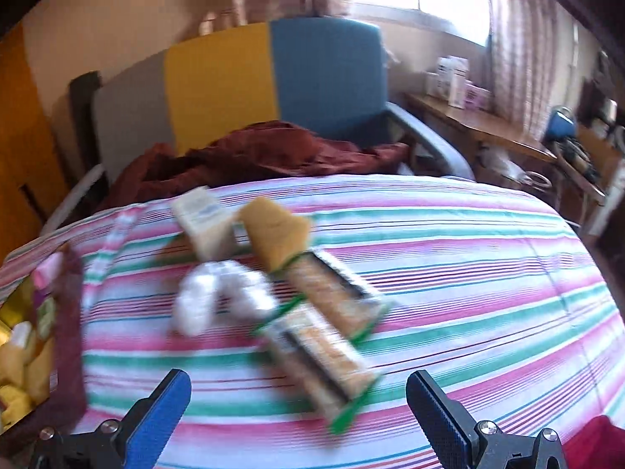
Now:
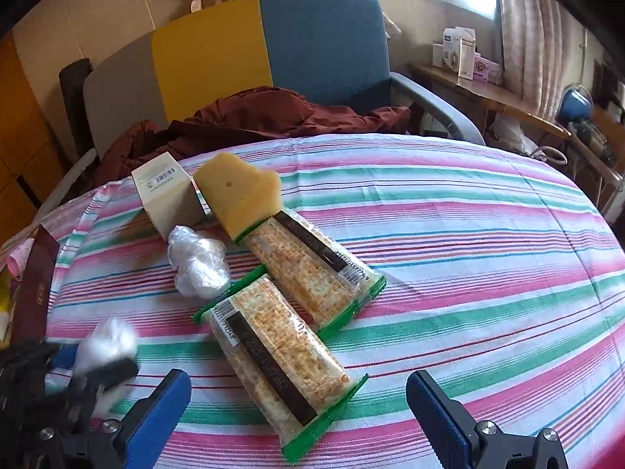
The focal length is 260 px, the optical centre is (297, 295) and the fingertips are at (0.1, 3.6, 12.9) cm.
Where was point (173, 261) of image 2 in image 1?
[224, 289]
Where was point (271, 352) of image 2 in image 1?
[317, 357]
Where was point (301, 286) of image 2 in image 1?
[333, 309]
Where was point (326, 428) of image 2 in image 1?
[358, 410]
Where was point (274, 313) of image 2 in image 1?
[317, 329]
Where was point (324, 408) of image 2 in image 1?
[355, 396]
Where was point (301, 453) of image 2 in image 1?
[342, 430]
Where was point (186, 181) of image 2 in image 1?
[229, 218]
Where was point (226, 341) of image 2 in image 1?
[278, 351]
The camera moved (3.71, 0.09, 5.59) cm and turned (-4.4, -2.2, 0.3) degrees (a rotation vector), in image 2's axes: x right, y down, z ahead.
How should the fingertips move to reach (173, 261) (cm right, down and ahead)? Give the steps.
Same point in image 1: (224, 289)
Lens distortion: too large to triangulate
Estimated depth: about 17.8 cm
Right of the camera: about -9.3 cm
Down from the camera: about -2.5 cm
From the fingertips = (right, down, depth) - fingertips = (-9.3, -2.5, 17.8) - (0.1, 3.6, 12.9) = (-9.4, -6.1, 4.9) cm
Between the fingers? no
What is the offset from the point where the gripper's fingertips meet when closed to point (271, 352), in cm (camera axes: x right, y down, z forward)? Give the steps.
Same point in image 1: (317, 357)
Lens distortion: small
With the camera's turn undone = (317, 357) rotated by (4.4, 2.2, -0.3) degrees = (327, 336)
Parallax in x = 327 - 271 = 56 px
Pixels from centre = 327 - 297 = 30 px
Depth = (focal length * move right - pixels from centre * move ahead) / parallax = (260 * 3.71 - 30 * 5.59) / 56 = (964.6 - 167.7) / 56 = 796.9 / 56 = 14.2 cm
Right of the camera = (x - centre x) * depth / focal length = (271 - 297) * 14.2 / 260 = -1.4 cm
Down from the camera = (y - centre y) * depth / focal length = (352 - 295) * 14.2 / 260 = 3.1 cm
From the fingertips = (right, down, depth) - fingertips = (-1.4, 3.1, 14.2) - (0.1, 3.6, 12.9) = (-1.5, -0.5, 1.3) cm
Between the fingers? maybe
